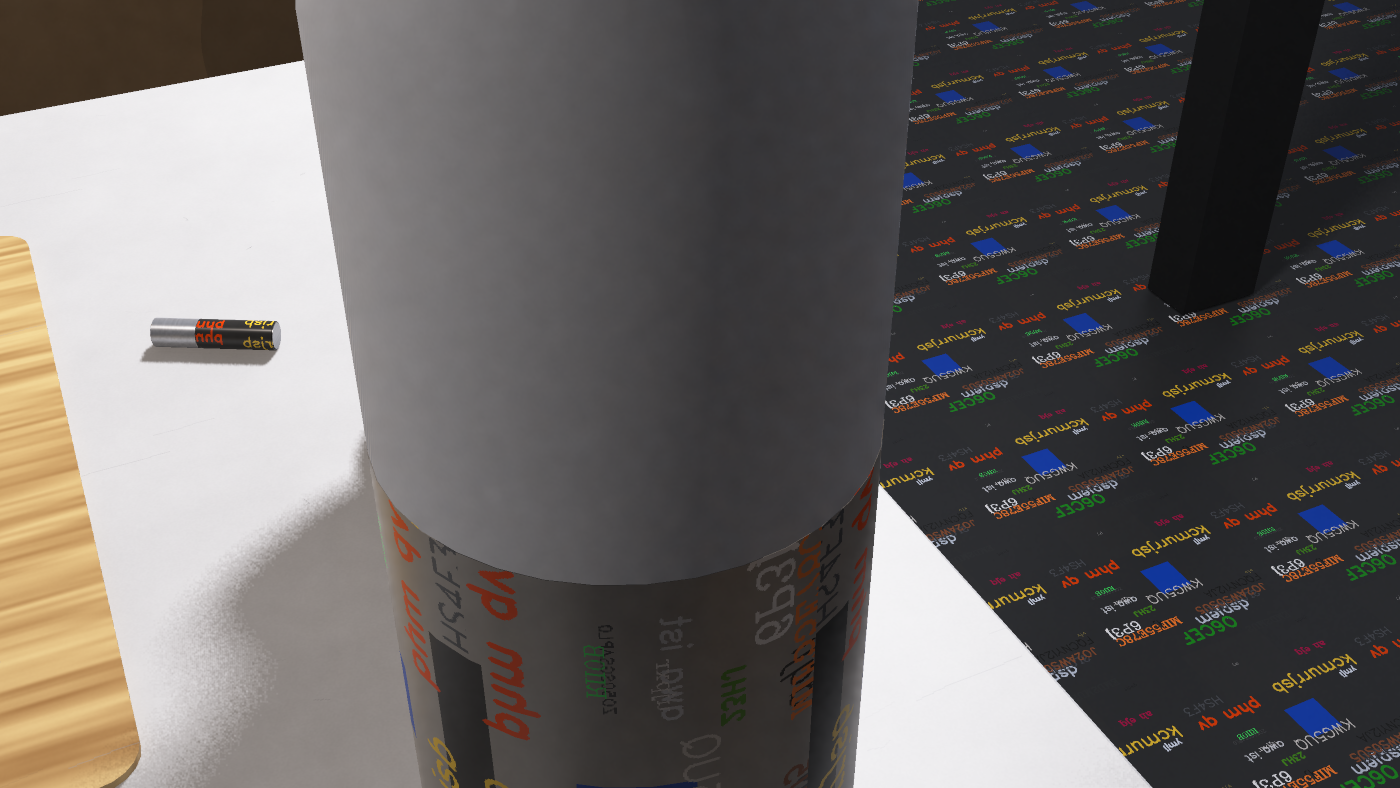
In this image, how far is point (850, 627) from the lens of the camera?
27.0cm

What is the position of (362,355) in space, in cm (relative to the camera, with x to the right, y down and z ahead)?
(-5.1, -0.6, 23.6)

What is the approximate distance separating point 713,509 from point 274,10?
72.7 centimetres

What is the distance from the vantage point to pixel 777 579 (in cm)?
24.2

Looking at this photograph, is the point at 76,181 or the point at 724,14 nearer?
the point at 724,14

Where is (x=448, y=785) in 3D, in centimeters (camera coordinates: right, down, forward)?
(-4.5, 7.1, 28.2)

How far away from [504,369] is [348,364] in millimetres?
351

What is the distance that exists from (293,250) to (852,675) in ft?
1.299

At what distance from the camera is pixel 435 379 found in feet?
0.721

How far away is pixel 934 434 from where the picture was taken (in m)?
1.971

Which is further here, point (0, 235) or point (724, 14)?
point (0, 235)

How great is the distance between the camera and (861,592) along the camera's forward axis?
27.0 cm

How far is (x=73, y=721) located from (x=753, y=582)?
252 mm

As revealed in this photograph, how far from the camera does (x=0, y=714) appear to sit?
41.5 centimetres

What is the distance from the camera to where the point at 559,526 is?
227mm

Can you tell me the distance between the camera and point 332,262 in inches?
23.83

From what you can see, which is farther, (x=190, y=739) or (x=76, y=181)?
(x=76, y=181)

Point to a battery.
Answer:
[215, 333]
